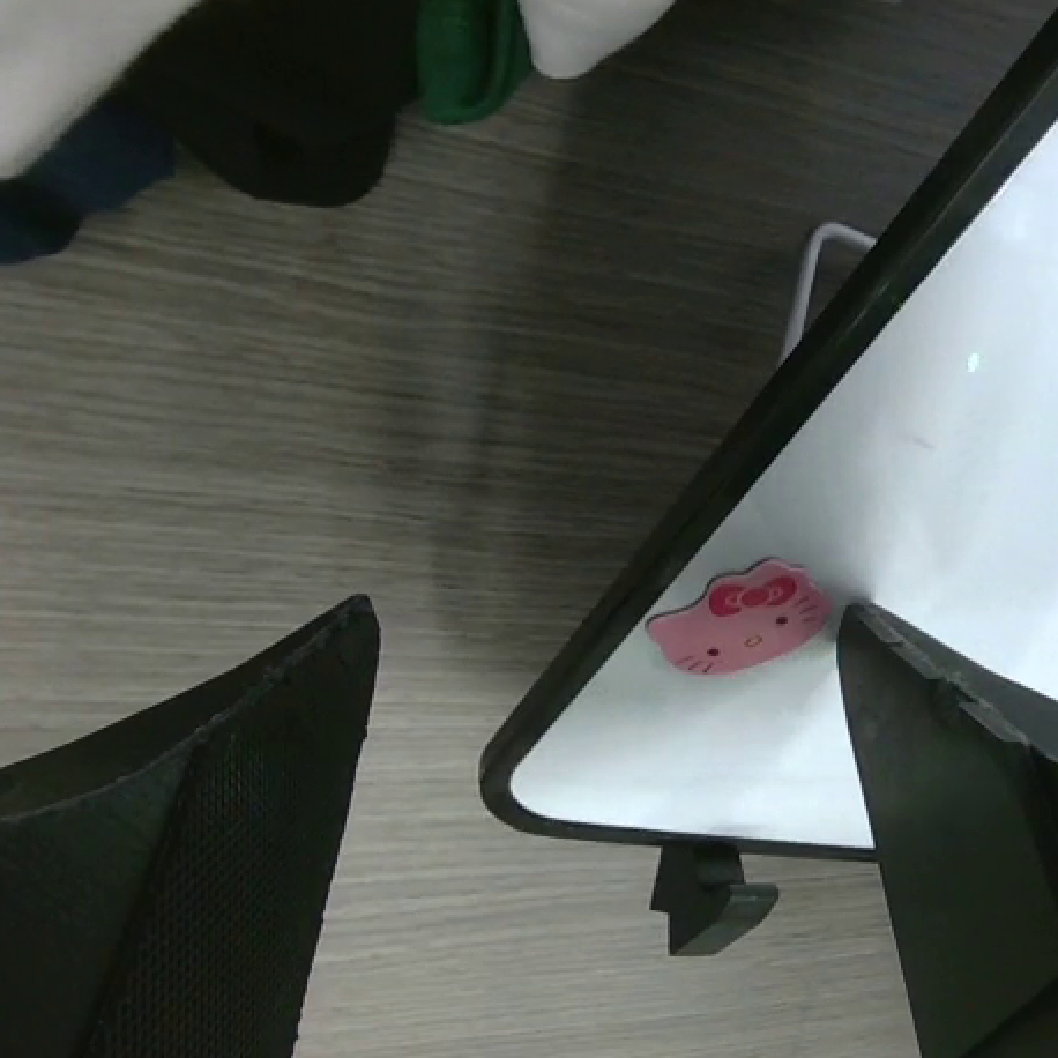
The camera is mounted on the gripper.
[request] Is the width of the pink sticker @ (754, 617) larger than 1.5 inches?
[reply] nope
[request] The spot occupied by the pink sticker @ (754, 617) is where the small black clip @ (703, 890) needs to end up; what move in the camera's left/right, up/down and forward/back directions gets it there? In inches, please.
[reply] right: 0.2 inches, up: 2.5 inches, back: 1.7 inches
